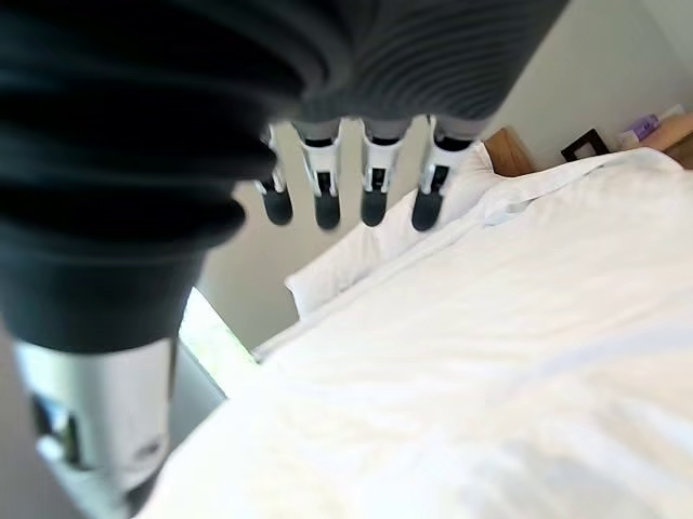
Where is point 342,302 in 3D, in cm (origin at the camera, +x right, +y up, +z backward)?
(3.3, -7.5, -105.9)

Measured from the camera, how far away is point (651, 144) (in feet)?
4.105

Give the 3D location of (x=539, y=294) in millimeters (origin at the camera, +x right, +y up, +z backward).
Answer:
(255, -20, -419)

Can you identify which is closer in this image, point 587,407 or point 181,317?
point 181,317

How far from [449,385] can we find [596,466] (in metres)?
0.160

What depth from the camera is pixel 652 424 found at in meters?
0.214

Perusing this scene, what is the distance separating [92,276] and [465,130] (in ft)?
0.418

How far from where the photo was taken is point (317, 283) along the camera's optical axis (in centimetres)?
140.1

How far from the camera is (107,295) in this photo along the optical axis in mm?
64

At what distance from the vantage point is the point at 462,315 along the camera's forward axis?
0.486 meters

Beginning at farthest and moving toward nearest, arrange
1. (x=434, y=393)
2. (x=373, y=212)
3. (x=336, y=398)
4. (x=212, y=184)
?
(x=336, y=398)
(x=434, y=393)
(x=373, y=212)
(x=212, y=184)

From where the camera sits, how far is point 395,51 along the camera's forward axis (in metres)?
0.074

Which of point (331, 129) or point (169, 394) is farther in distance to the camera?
point (331, 129)

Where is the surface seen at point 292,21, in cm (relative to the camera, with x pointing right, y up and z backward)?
(-0.7, 4.3, -5.6)

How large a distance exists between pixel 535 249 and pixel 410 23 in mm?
562

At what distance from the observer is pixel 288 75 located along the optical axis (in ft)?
0.209

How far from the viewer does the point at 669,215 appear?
403 mm

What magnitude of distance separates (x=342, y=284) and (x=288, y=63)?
118.5 centimetres

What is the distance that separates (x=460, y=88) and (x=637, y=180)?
0.644 m

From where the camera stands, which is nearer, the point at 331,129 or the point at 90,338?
the point at 90,338

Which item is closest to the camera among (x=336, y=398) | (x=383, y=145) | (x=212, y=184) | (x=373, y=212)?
(x=212, y=184)

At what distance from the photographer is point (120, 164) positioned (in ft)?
0.175

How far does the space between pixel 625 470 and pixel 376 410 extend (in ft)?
0.830
